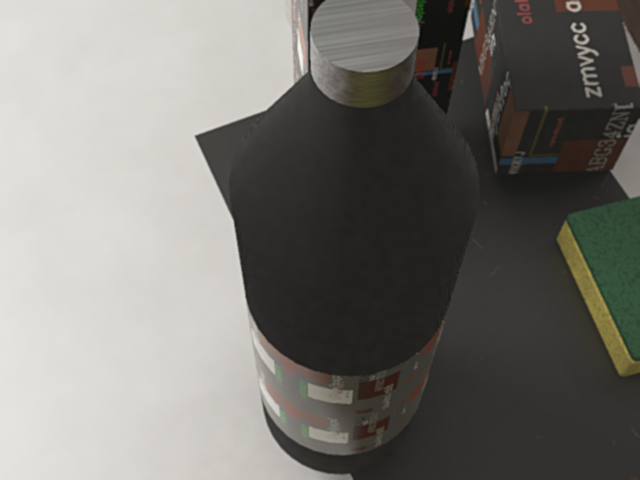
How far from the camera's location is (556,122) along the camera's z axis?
553 mm

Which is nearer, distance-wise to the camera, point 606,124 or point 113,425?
point 113,425

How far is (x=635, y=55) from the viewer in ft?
2.134

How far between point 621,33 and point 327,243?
0.355m

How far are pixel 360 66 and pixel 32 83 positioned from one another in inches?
17.48

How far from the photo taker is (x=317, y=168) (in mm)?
282

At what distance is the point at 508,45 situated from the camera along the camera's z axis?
565 mm

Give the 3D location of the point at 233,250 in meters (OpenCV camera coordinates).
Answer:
(-0.054, 0.007, 0.575)

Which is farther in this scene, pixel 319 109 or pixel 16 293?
pixel 16 293

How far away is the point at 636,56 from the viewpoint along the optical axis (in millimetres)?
650

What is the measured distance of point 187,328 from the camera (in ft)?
1.804

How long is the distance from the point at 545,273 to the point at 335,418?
20.6cm

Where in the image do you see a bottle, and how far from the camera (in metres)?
(350, 238), 0.292 metres

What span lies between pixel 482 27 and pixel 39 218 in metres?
0.318

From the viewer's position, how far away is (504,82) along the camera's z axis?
1.858ft

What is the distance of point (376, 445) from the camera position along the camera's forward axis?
1.544ft

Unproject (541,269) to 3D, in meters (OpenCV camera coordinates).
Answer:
(0.136, 0.018, 0.569)

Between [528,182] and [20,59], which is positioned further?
[20,59]
